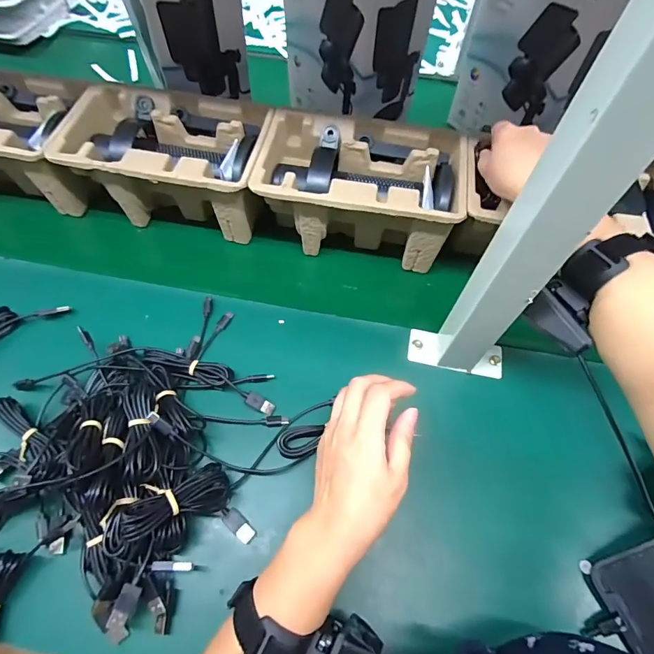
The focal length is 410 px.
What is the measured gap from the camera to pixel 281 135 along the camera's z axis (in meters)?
0.49

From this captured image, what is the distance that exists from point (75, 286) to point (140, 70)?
0.47 meters

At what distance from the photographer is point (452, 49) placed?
74.4 cm

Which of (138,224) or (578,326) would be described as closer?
(578,326)

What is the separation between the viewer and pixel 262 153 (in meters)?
0.45

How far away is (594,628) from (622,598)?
0.114 ft

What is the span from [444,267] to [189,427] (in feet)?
1.14

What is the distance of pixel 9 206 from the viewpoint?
1.813 ft

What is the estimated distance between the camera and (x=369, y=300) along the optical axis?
0.50m

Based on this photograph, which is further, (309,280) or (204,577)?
(309,280)

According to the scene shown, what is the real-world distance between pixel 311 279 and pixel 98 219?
30.2cm

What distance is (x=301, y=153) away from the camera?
51.8 cm

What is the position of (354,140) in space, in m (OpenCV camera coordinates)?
(0.032, -0.216, 0.479)

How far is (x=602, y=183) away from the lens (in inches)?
8.92

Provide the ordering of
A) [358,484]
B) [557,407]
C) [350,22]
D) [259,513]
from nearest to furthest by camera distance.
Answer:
[358,484]
[259,513]
[557,407]
[350,22]

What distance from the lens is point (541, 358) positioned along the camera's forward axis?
44.0 cm

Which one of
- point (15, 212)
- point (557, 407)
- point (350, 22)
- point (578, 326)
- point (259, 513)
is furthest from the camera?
point (15, 212)

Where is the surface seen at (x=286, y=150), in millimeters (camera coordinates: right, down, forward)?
(-51, -217, 507)

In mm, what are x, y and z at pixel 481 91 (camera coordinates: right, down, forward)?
(217, -332, 586)

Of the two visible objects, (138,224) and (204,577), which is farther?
(138,224)

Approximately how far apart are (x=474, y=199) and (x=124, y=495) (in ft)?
1.41

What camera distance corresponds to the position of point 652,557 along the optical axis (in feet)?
1.14

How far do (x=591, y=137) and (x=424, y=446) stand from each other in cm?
32.2
